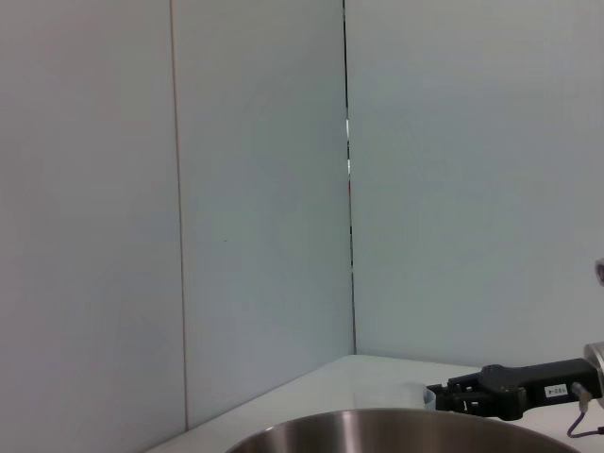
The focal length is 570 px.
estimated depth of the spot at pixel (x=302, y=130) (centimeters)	84
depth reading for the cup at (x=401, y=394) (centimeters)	74
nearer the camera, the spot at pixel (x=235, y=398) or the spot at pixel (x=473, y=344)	spot at pixel (x=235, y=398)
